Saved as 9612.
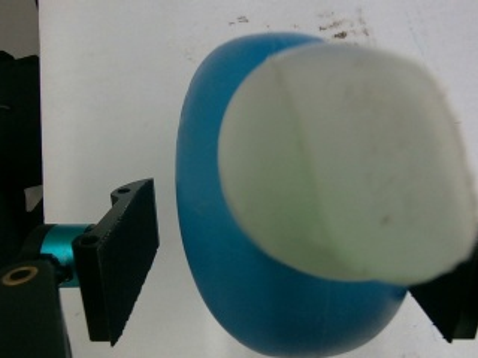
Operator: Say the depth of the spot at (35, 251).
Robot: About 74 mm.
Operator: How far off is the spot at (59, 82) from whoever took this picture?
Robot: Maybe 244 mm.
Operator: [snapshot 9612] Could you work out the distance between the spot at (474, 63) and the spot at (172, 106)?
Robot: I get 242 mm.
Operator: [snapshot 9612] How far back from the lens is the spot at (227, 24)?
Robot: I'd estimate 261 mm.
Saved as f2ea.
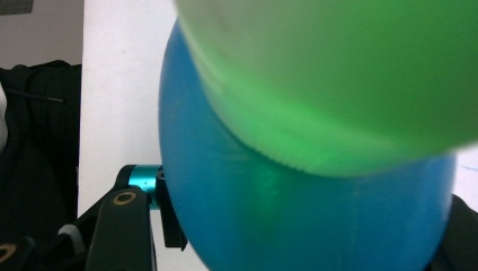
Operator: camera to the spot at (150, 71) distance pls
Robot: Approximately 230 mm.
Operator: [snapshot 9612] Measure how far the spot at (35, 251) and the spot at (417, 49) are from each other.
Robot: Looks like 294 mm.
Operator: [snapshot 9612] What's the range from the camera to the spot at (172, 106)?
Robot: Its depth is about 243 mm.
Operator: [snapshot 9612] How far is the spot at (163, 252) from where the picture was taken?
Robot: Close to 220 mm.
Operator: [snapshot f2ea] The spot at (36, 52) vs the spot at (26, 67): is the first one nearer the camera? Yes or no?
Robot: no
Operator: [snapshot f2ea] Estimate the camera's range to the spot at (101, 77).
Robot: That's 229 mm.
